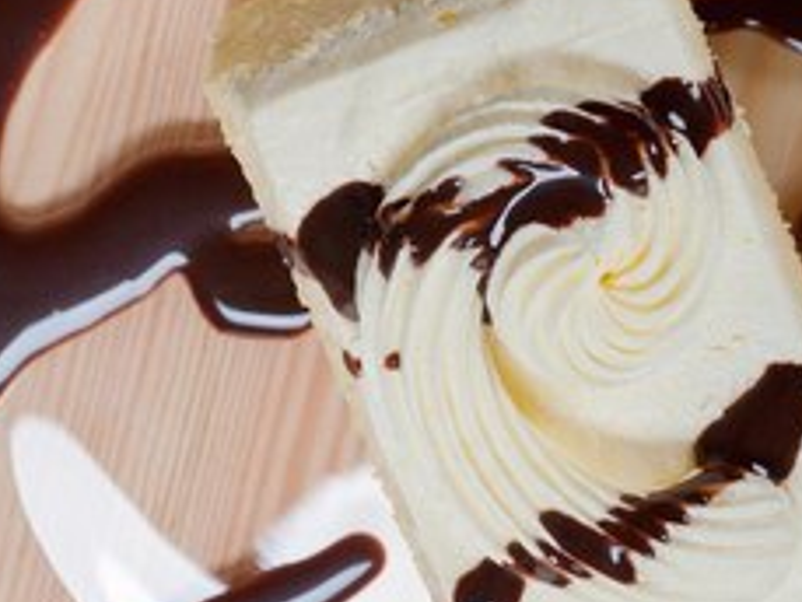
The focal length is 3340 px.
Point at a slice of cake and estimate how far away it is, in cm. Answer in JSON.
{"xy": [558, 299], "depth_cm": 32.1}
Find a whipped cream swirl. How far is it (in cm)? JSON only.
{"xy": [572, 351], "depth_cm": 32.4}
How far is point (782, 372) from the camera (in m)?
0.328
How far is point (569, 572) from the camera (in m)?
0.328
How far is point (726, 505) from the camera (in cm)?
32.6
